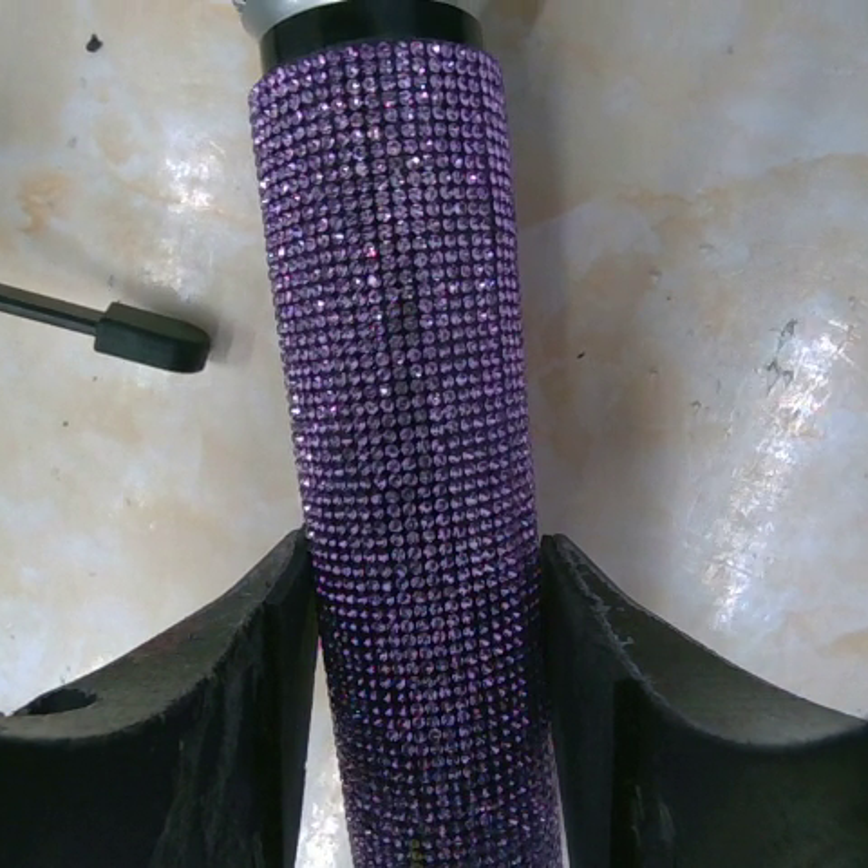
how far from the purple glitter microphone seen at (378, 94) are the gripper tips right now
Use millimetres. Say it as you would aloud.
Eighty millimetres
